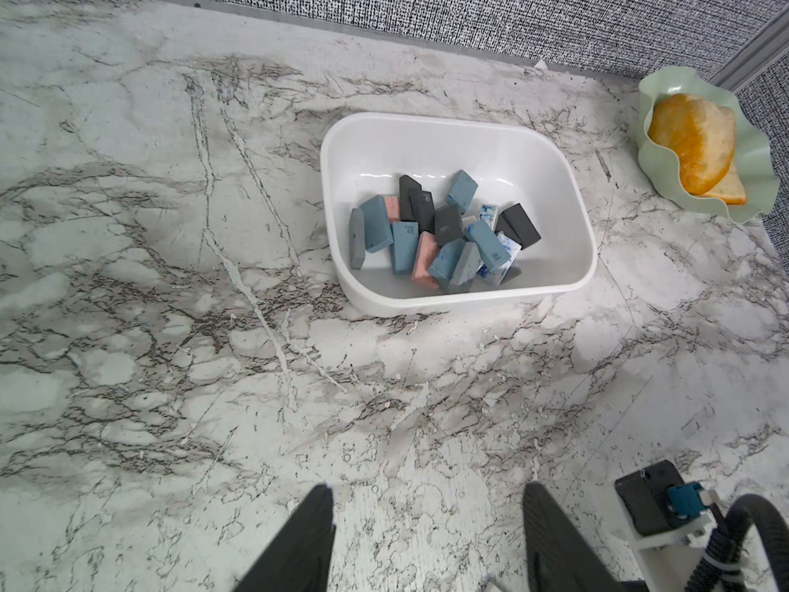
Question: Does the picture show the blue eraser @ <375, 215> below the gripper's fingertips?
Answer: no

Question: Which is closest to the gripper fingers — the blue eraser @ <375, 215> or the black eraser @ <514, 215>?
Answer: the blue eraser

